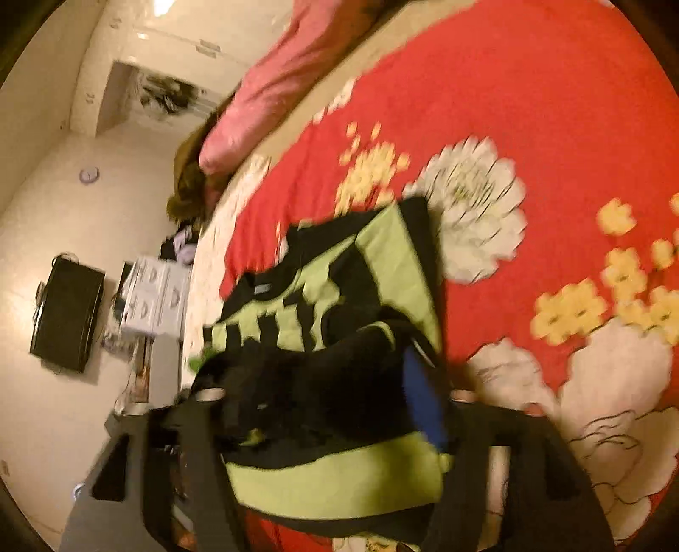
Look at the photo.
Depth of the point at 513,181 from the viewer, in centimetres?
13.4 centimetres

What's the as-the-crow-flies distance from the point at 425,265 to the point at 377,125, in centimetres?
18.5 centimetres

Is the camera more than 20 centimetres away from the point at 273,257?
Yes

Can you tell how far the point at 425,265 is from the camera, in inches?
6.6 inches

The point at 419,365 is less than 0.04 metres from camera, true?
No

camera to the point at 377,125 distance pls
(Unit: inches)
10.0 inches

